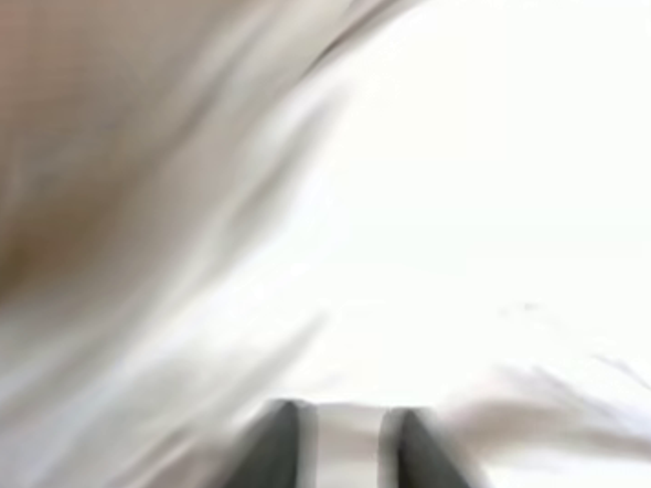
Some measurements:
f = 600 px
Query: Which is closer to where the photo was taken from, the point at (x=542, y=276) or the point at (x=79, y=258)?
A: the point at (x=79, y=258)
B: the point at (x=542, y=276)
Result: A
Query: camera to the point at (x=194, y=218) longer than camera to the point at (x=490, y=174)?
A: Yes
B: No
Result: B
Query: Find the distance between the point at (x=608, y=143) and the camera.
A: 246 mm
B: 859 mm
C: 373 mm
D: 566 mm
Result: A
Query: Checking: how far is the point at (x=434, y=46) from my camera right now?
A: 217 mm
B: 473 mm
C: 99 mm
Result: A
